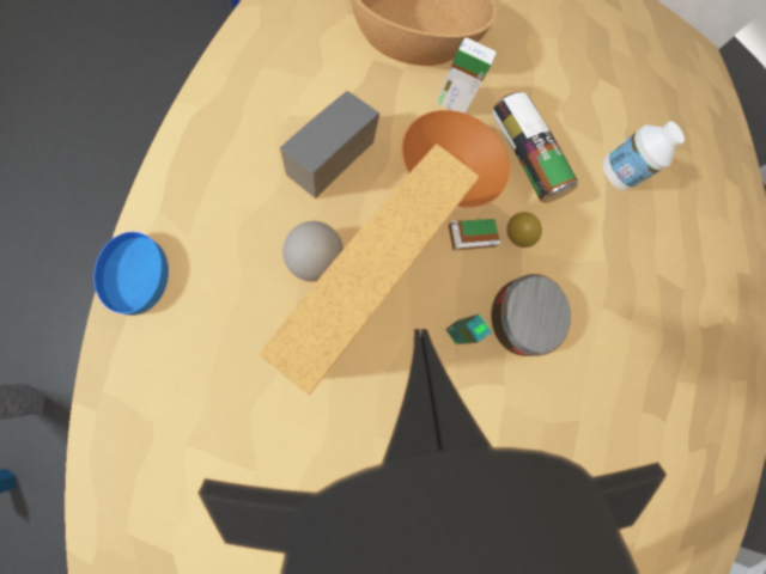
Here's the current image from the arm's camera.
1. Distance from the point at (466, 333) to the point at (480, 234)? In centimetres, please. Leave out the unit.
11.6
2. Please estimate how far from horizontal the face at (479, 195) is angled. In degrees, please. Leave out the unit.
42
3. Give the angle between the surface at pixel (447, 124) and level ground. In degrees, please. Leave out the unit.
42
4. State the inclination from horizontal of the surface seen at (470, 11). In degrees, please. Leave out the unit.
72
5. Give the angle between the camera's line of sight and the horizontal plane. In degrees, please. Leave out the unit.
77
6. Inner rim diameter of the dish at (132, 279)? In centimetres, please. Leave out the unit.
8.5
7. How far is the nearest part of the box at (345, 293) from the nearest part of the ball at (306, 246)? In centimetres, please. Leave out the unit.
1.1
